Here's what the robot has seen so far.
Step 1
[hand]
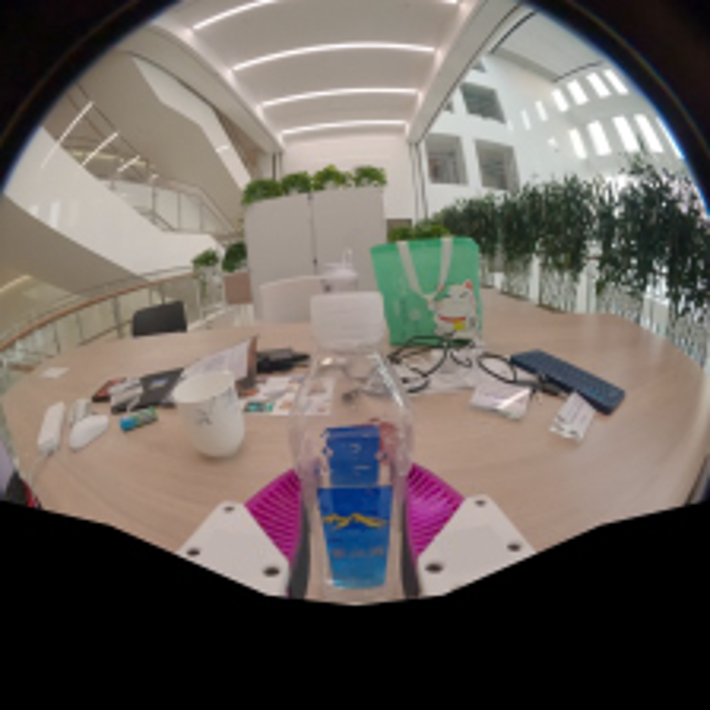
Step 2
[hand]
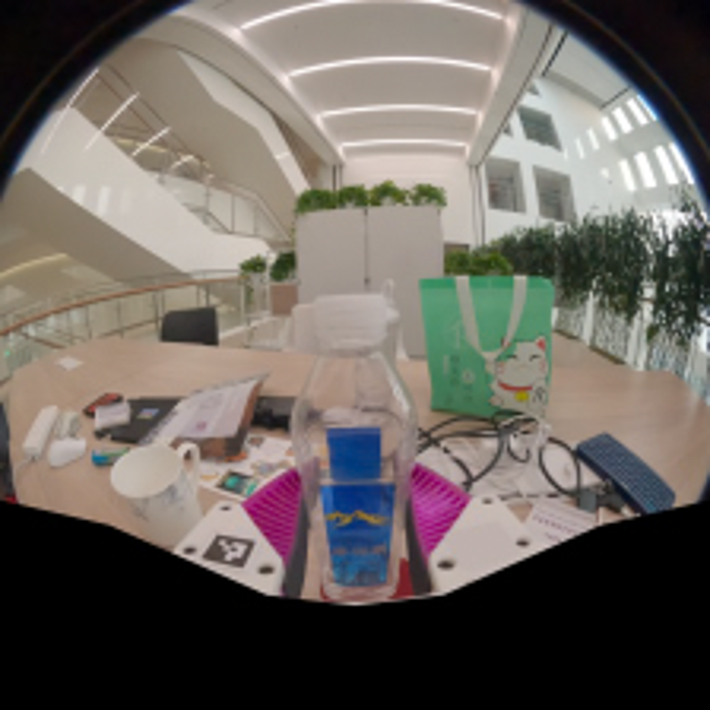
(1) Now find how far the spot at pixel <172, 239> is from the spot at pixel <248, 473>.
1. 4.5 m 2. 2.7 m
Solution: 1. 4.5 m
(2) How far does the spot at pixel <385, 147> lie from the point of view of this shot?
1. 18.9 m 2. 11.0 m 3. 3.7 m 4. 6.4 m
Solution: 4. 6.4 m
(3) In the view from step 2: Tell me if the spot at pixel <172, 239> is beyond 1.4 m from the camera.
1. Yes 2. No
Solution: 1. Yes
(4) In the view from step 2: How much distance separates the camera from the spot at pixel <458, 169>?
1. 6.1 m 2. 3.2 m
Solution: 1. 6.1 m
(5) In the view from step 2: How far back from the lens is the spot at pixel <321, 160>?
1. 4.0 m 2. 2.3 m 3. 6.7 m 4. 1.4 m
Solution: 3. 6.7 m
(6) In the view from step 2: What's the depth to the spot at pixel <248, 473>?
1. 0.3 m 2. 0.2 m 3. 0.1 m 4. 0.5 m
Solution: 1. 0.3 m
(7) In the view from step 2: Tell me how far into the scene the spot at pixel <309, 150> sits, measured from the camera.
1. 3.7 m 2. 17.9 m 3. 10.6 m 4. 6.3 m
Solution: 4. 6.3 m
